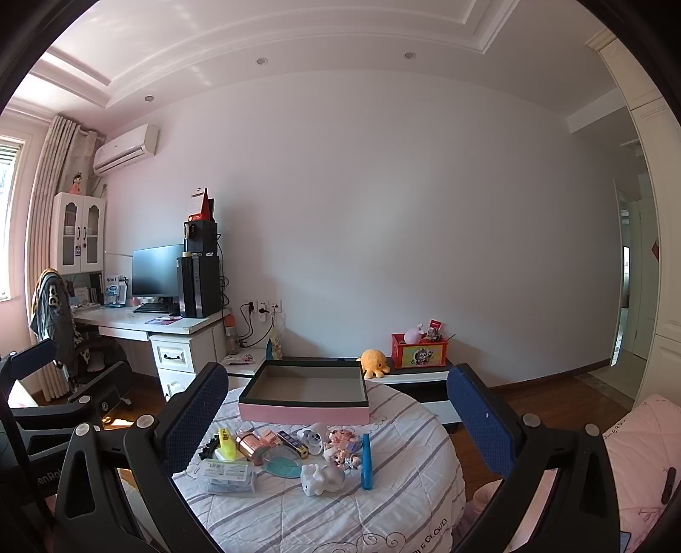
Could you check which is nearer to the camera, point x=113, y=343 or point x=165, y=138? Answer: point x=113, y=343
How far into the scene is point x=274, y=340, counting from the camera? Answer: 1.58 meters
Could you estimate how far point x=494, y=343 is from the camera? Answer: 1.69 meters
